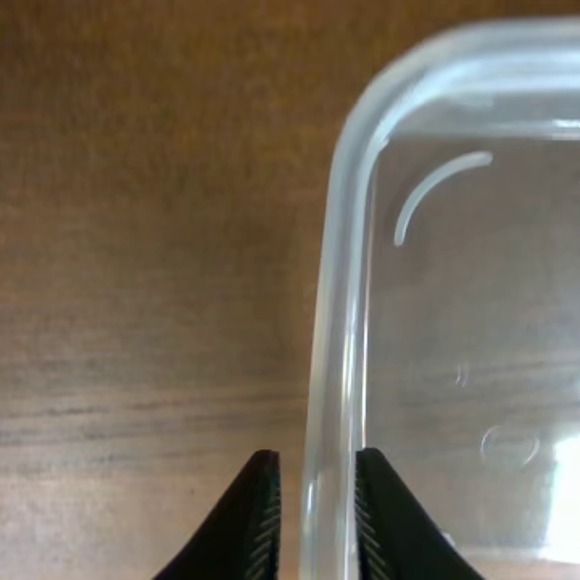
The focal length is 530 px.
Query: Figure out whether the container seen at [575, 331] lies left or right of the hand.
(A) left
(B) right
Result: (B) right
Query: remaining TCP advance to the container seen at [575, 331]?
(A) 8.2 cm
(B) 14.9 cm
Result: (A) 8.2 cm
